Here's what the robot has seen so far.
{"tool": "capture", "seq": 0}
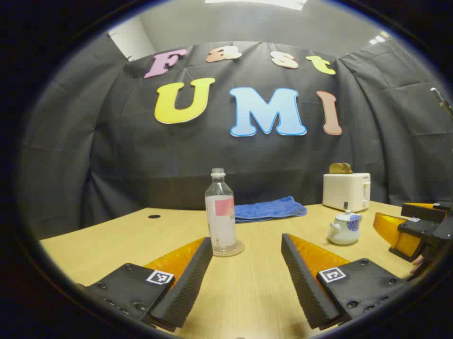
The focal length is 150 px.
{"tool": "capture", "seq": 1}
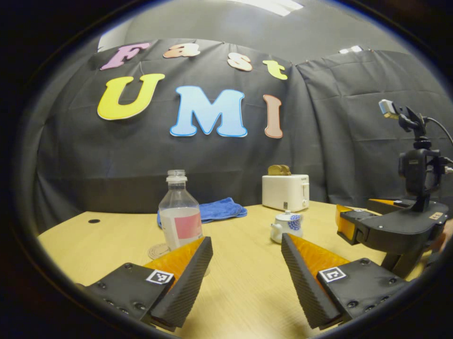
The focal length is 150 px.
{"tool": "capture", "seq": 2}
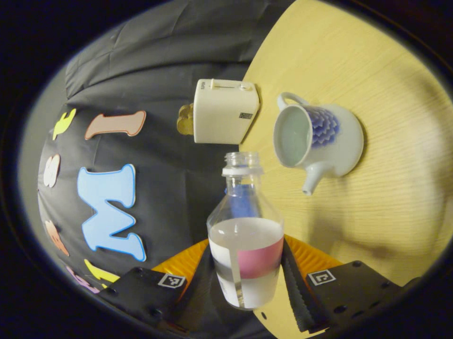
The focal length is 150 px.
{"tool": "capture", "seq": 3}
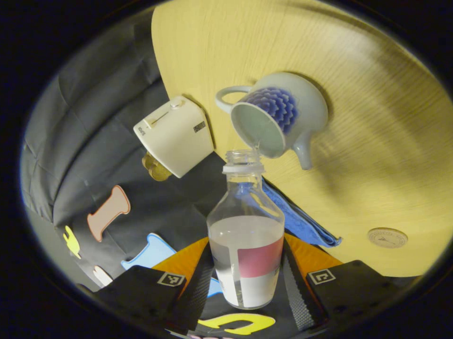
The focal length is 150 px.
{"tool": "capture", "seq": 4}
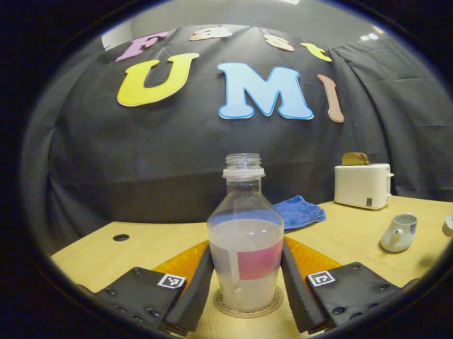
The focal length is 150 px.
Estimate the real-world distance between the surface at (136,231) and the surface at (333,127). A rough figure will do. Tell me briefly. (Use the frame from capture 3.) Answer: Estimated: 24 inches.
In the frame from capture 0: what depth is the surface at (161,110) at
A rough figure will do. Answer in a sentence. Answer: The camera is 29 inches from the surface at (161,110).
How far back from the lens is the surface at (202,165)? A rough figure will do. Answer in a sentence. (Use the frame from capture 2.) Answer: That's 20 inches.
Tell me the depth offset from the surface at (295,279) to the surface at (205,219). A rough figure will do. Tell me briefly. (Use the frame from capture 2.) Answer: About 16 inches further away.
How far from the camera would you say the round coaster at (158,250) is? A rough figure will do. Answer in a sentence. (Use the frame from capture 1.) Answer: It's roughly 11 inches from the lens.
